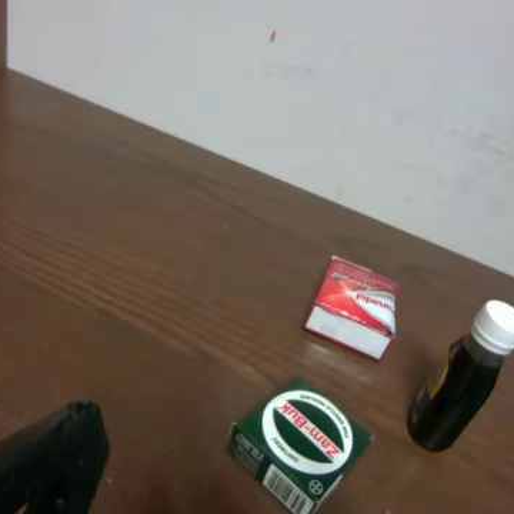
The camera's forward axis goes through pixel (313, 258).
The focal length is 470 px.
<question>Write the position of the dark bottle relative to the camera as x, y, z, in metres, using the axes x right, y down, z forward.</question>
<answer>[0.087, 0.093, 0.301]</answer>
